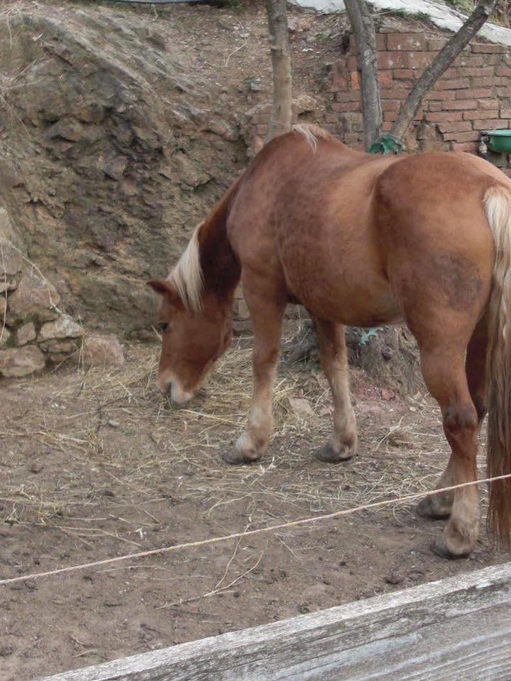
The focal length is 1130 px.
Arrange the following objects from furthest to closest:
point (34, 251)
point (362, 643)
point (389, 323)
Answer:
point (34, 251), point (389, 323), point (362, 643)

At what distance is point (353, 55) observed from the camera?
734 cm

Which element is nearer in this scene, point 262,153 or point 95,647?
point 95,647

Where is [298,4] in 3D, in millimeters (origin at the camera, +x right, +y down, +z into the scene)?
(307, -2400, 7958)

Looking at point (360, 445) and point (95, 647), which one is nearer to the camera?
point (95, 647)

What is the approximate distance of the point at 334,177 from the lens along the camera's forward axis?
4822mm

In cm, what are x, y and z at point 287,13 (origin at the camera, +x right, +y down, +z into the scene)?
(22, -227, 774)

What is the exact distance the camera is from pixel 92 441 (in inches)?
218

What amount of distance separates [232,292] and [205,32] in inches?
111

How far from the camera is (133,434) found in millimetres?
5708

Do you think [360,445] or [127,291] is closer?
[360,445]

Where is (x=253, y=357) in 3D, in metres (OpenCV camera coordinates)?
(-0.01, 0.08, 5.53)

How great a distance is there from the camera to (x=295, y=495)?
5.02 metres

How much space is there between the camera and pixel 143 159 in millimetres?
7077

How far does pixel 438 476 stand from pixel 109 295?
2.59m

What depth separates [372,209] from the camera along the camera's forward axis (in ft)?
14.7

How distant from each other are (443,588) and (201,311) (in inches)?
157

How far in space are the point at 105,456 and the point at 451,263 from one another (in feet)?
7.03

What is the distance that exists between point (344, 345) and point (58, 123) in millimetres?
2668

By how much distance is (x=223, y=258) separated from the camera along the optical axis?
221 inches

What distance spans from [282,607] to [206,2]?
528 cm

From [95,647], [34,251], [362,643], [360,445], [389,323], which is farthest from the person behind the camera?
[34,251]

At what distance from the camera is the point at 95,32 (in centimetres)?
724
